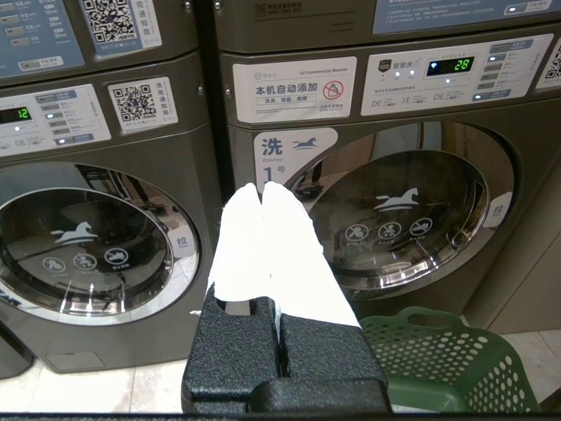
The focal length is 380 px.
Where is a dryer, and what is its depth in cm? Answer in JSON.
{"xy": [411, 132], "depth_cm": 67.3}
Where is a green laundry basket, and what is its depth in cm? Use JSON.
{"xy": [452, 366], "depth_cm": 106.3}
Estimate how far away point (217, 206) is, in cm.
83.0
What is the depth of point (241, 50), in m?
0.572
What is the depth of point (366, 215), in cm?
83.0
